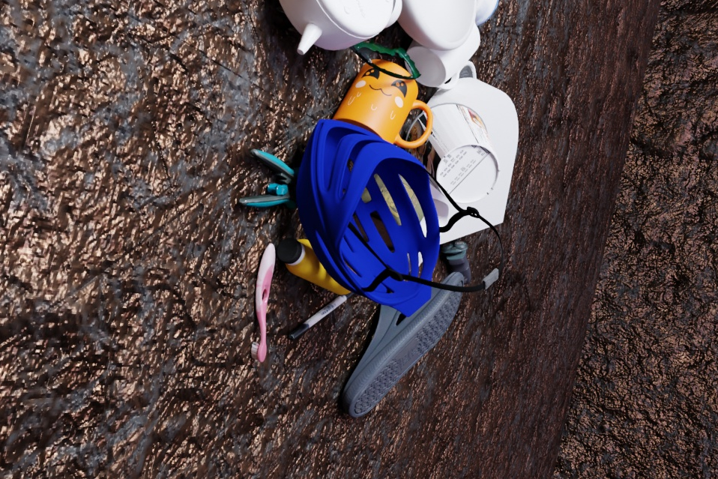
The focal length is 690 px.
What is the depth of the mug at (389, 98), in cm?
83.6
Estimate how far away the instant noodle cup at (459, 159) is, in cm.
94.8
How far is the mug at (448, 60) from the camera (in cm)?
97.8
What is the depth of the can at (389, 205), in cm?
90.4
